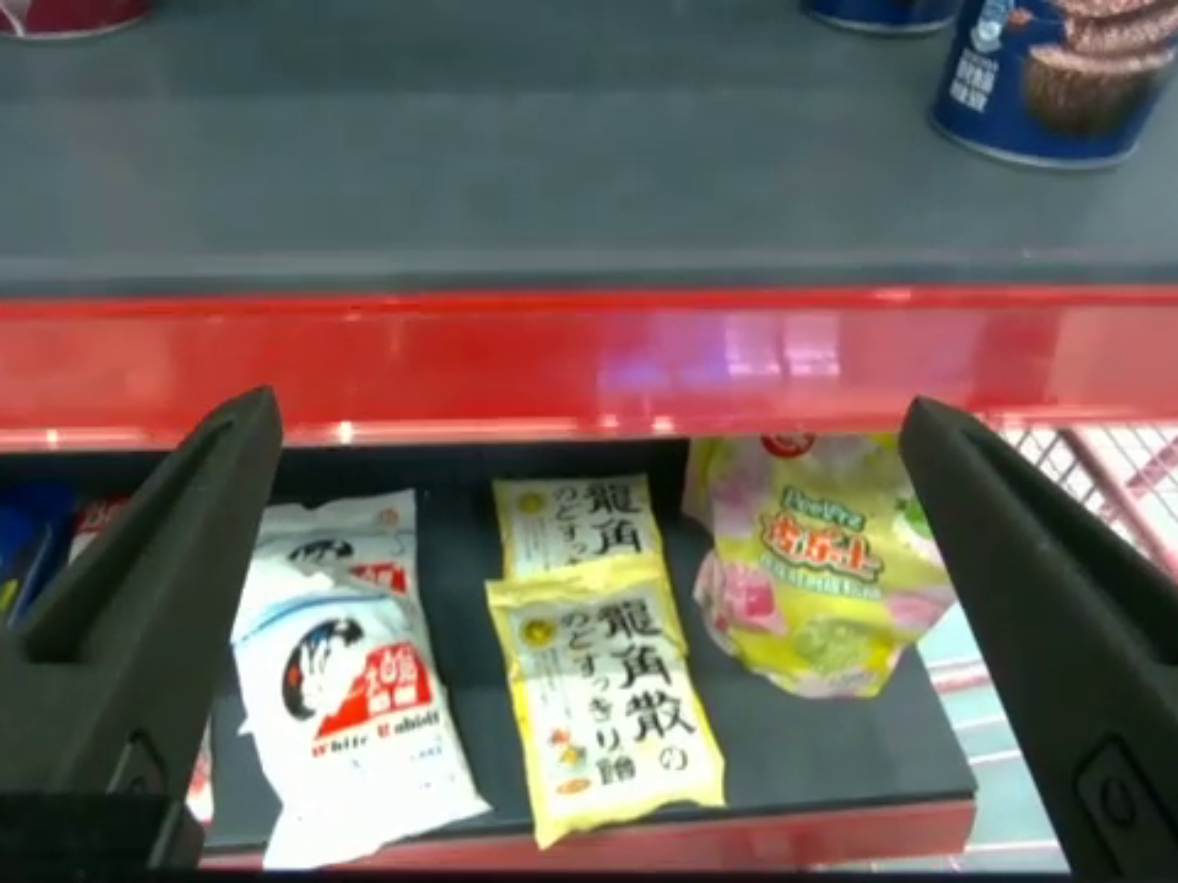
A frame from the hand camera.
**Give your best guess for how wide the yellow bag at (622, 751) is. (Unit: cm)**
approximately 10.3 centimetres

**Give me the depth of the yellow bag at (622, 751). (Unit: cm)**
approximately 45.0 centimetres

